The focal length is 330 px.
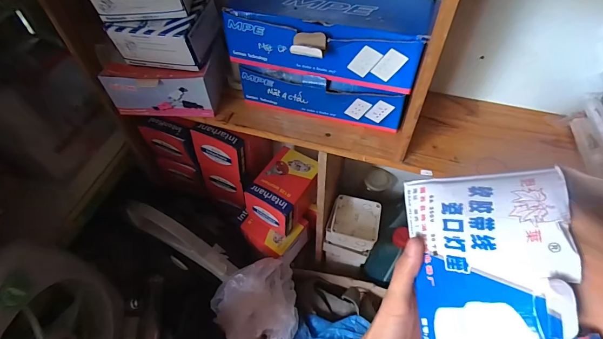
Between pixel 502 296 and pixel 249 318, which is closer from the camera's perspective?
pixel 502 296

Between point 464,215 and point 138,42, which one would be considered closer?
point 464,215

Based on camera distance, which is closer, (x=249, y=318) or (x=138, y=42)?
(x=138, y=42)

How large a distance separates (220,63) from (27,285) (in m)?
0.501

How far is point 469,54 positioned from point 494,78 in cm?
6.8

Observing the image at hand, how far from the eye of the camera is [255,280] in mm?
739

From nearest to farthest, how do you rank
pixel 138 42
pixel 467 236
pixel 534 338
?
pixel 534 338 < pixel 467 236 < pixel 138 42

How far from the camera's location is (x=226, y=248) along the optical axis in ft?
2.639

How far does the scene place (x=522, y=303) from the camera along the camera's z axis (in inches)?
8.59

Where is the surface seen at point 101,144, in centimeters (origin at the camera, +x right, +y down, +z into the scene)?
(-54.4, -6.8, 89.3)

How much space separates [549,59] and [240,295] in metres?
0.725

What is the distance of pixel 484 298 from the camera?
238 mm

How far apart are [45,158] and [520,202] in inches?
35.39

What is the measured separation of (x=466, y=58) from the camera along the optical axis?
1.876 feet

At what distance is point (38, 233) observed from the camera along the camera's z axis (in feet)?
1.964

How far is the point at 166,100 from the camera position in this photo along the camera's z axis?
1.936 feet

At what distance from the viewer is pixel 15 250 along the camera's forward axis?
533mm

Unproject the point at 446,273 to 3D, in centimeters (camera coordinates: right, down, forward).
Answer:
(11.6, 8.4, 26.5)

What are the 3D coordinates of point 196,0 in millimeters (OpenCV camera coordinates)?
(-177, -285, 555)

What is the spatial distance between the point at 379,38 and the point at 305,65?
12.3 centimetres

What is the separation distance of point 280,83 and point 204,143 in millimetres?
267

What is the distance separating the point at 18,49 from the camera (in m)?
0.699

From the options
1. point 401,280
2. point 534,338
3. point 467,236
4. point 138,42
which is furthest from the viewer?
point 138,42
